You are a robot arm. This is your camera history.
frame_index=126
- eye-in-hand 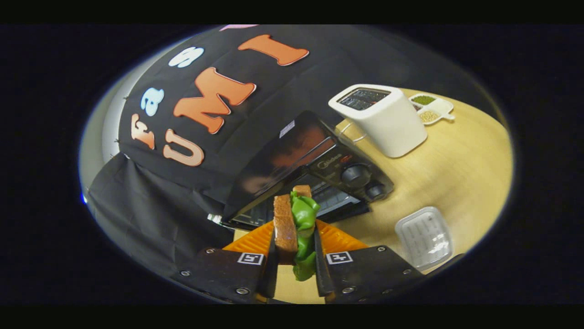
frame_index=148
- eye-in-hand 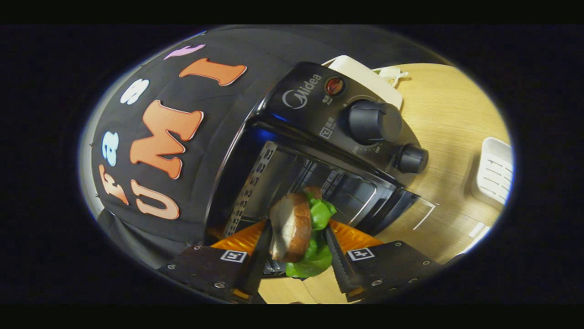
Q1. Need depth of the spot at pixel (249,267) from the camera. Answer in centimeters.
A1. 6.3

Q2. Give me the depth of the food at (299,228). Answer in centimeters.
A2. 10.6

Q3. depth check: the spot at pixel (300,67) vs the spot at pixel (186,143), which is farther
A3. spot at pixel (186,143)

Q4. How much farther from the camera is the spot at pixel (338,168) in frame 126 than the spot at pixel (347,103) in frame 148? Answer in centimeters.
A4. 9.5

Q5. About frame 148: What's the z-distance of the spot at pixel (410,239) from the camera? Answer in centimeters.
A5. 12.0

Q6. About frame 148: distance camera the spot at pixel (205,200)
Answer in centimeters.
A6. 63.2

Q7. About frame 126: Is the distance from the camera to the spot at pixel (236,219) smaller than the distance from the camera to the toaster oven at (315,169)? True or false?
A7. False

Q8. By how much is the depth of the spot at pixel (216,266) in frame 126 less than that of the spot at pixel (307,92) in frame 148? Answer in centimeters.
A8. 2.4

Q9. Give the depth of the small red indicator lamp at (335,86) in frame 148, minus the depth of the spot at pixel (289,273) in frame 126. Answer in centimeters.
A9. -21.8

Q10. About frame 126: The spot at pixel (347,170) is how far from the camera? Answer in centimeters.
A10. 18.1

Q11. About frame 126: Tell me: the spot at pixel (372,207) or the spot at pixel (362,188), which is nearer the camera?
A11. spot at pixel (362,188)

